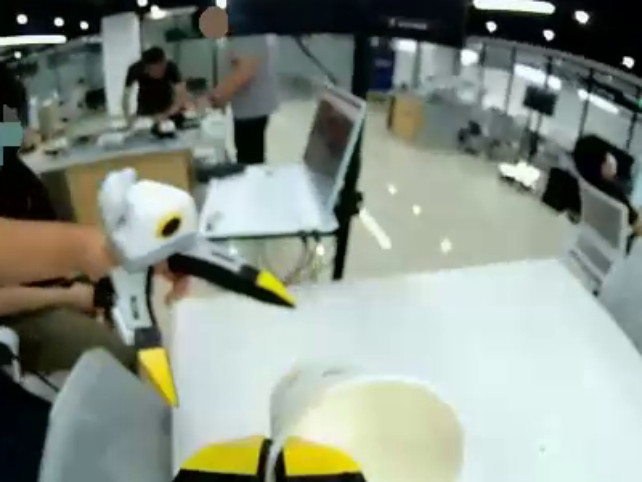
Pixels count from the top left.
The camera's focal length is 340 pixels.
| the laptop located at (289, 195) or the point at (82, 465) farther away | The laptop located at (289, 195). |
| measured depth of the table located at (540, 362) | 0.60 m. |
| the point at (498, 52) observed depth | 4.34 m. |
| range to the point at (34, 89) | 4.55 m. |
